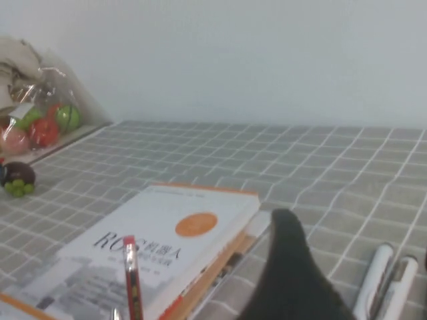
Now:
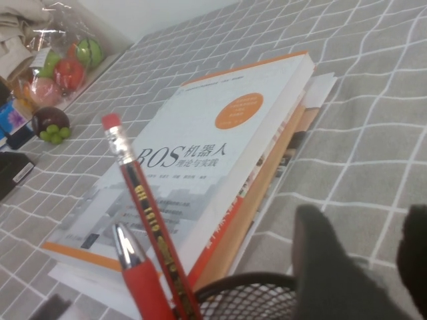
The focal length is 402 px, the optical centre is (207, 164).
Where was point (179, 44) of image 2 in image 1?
[154, 140]
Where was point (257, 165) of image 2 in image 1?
[201, 272]
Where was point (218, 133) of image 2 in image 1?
[176, 238]
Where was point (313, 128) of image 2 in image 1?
[249, 253]
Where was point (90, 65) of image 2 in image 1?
[66, 129]
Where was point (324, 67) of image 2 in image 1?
[267, 205]
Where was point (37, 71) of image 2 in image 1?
[13, 121]
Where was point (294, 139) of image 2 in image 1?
[233, 258]
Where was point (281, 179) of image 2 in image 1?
[216, 288]
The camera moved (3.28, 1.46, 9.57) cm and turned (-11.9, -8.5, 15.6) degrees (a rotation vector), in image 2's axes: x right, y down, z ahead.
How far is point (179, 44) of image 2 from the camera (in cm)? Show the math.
In image 1: (154, 140)
Lens distortion: small
Without the rotation = (154, 140) rotated by (11.9, 8.5, -15.6) degrees = (197, 63)
Shift in y = 63 - 44 = 19 px
Pixels from centre = 63 - 164 = -101 px
Depth = (focal length * move down - pixels from centre * move ahead) / shift = (402 * 1.46 - (-101) * 9.57) / 19 = (586.92 - (-966.57)) / 19 = 1553.49 / 19 = 81.8 cm
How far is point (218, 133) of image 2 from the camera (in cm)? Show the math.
In image 1: (176, 238)
Lens distortion: small
Without the rotation = (176, 238) rotated by (11.9, 8.5, -15.6) degrees = (245, 152)
Shift in x = 245 - 218 = 27 px
Pixels from centre = 245 - 207 = 38 px
Depth = (focal length * move right - pixels from centre * move ahead) / shift = (402 * 3.28 - 38 * 9.57) / 27 = (1318.56 - 363.66) / 27 = 954.9 / 27 = 35.4 cm
